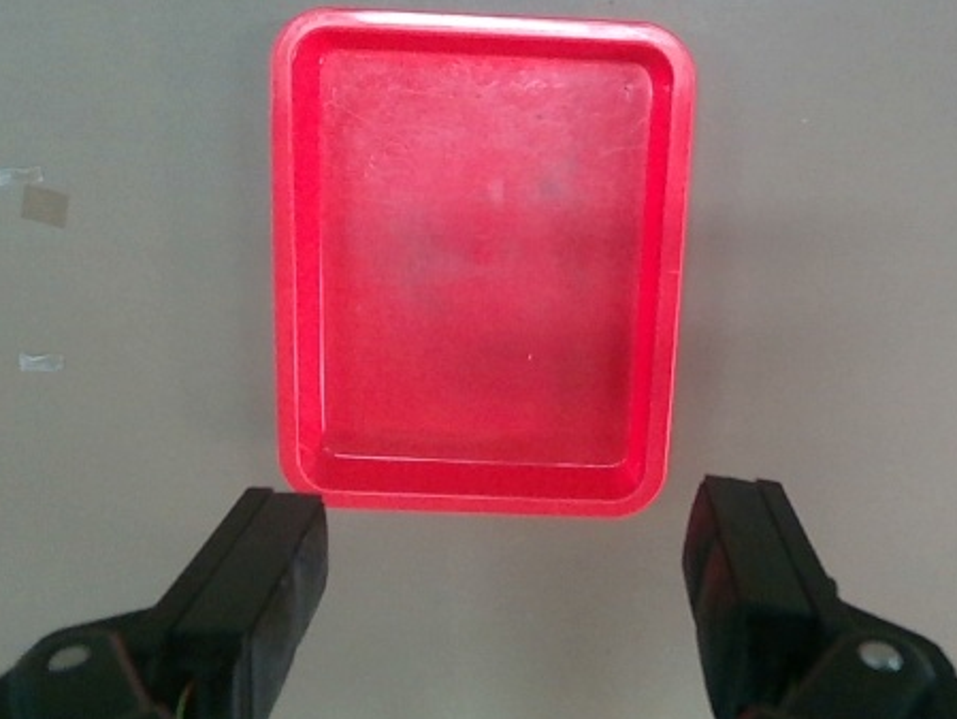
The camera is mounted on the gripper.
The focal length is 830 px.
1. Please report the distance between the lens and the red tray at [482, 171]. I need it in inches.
21.7
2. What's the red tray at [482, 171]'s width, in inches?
10.3
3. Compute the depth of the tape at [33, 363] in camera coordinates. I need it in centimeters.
57.5
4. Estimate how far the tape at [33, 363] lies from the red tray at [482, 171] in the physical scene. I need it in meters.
0.347
